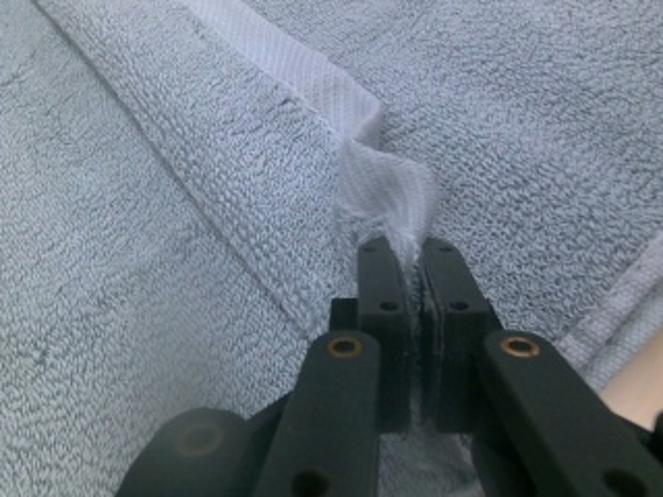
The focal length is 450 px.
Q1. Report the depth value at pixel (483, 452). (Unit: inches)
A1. roughly 2.8 in

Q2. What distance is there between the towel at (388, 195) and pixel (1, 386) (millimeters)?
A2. roughly 124 mm

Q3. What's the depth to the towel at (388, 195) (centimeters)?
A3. roughly 12.1 cm

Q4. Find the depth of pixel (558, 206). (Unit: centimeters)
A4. roughly 11.0 cm

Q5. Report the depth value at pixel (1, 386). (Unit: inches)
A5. roughly 5.4 in

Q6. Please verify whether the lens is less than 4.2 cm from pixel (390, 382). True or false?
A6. false

